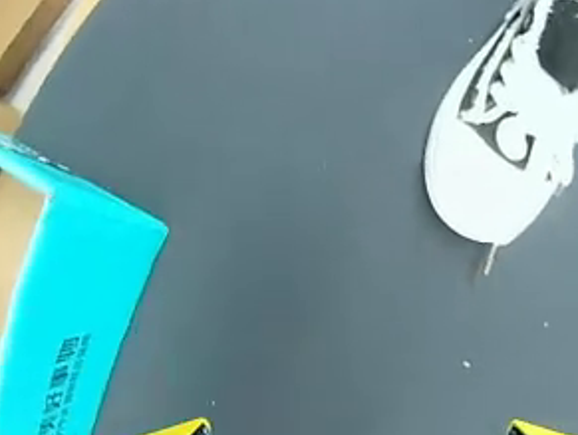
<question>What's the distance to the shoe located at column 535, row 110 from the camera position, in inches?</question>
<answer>8.7 inches</answer>
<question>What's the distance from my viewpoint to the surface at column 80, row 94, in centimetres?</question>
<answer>35.5 centimetres</answer>
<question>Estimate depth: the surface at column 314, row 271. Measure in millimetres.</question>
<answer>298 millimetres</answer>
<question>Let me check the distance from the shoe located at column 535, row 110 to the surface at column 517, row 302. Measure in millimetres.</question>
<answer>143 millimetres</answer>
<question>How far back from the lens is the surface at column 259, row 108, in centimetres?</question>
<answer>32.3 centimetres</answer>
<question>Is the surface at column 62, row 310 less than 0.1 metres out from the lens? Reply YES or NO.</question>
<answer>NO</answer>
